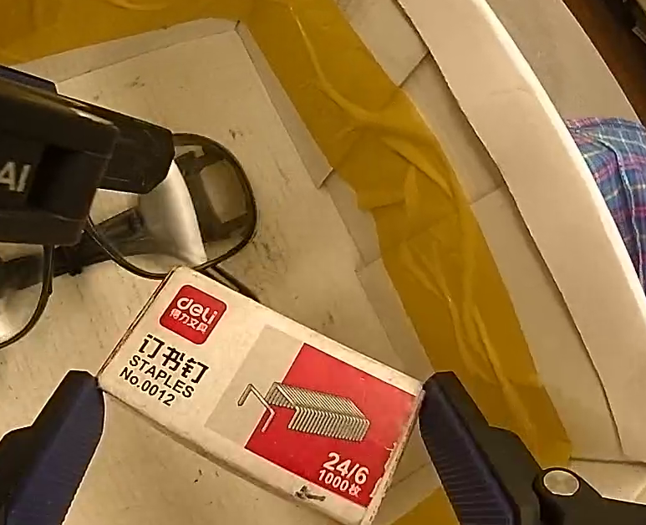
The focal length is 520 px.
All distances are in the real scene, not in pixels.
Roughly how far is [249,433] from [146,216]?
12.0 cm

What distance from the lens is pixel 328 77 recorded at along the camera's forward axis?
0.601 feet

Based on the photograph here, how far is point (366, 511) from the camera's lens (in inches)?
3.86

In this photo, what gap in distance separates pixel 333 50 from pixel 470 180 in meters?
0.07

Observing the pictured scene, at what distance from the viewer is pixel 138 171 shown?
12.6cm

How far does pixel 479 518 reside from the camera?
0.08 m

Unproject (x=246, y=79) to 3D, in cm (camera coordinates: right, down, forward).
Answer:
(-3.4, -8.5, 22.8)

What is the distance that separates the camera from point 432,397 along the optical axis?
108mm

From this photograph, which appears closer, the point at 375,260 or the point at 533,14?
the point at 375,260

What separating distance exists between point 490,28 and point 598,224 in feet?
0.18

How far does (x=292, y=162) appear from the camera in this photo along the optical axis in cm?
22.4

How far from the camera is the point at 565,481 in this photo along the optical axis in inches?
3.00

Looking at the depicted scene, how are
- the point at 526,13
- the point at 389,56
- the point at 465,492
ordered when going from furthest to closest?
the point at 526,13, the point at 389,56, the point at 465,492

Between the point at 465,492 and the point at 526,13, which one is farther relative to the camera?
the point at 526,13

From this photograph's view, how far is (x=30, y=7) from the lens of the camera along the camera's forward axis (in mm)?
153

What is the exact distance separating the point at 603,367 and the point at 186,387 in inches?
4.13

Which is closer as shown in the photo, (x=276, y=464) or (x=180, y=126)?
(x=276, y=464)

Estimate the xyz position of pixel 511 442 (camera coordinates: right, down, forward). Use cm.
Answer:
(3.6, 3.4, 8.8)

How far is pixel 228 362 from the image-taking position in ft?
0.36

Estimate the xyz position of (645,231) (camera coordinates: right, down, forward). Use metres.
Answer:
(0.195, -0.016, 0.266)

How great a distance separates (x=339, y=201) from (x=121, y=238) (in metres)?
0.09

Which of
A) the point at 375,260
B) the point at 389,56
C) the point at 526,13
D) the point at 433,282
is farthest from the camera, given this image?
the point at 526,13

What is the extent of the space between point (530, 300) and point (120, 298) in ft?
0.48
